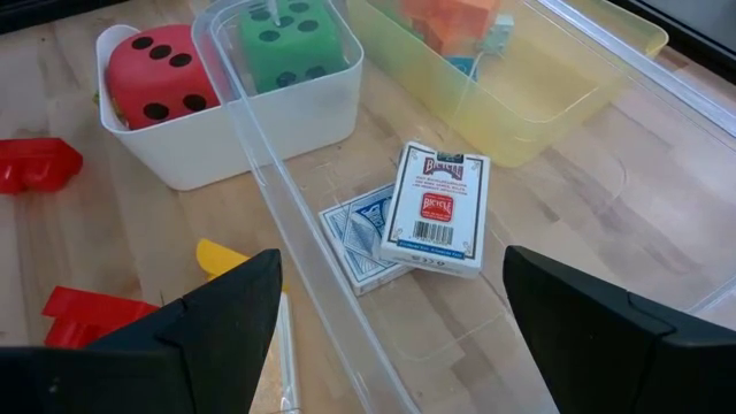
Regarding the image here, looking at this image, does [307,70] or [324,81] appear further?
[307,70]

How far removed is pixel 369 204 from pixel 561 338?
0.689ft

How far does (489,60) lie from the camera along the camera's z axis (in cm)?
40.8

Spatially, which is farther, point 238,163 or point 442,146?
point 442,146

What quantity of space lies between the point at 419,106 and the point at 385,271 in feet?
0.617

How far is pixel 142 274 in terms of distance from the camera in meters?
0.278

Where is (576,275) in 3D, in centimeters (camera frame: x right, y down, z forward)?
(4.8, 1.6, 8.4)

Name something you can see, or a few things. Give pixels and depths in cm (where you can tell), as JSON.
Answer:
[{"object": "red die", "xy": [155, 75], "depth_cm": 27.4}, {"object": "green die", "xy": [288, 33], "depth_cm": 29.9}, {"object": "white bin", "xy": [219, 161], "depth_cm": 30.2}, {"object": "clear box", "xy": [288, 219]}]

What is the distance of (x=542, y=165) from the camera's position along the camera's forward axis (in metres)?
0.330

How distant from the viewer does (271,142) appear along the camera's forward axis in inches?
12.11

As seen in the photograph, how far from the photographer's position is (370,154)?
338mm

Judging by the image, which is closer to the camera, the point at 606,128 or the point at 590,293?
the point at 590,293

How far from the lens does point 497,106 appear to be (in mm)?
289

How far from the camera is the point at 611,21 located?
0.390m

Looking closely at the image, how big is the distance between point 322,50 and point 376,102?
0.088 meters

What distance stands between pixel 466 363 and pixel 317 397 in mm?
97

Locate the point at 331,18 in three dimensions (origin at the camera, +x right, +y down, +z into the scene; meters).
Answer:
(-0.030, -0.159, 0.315)

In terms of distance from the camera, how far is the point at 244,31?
29.8 centimetres
